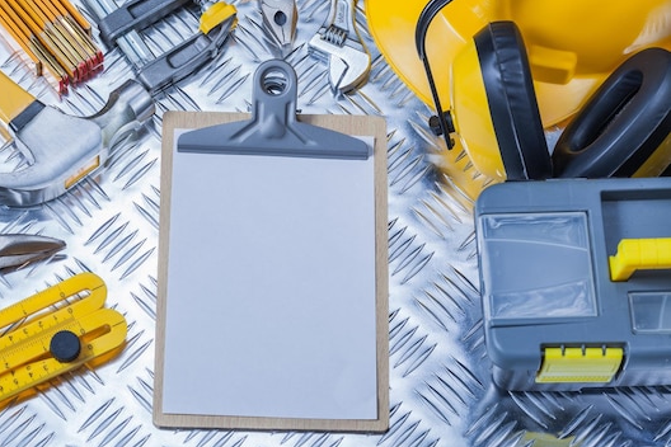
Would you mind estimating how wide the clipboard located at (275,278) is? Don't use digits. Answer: sixteen centimetres
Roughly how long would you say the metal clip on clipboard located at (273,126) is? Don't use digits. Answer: thirteen centimetres
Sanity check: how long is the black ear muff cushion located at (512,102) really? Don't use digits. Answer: ten centimetres
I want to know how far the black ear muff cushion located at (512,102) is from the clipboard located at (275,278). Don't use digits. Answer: twenty-one centimetres
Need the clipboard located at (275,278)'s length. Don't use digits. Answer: twenty-six centimetres
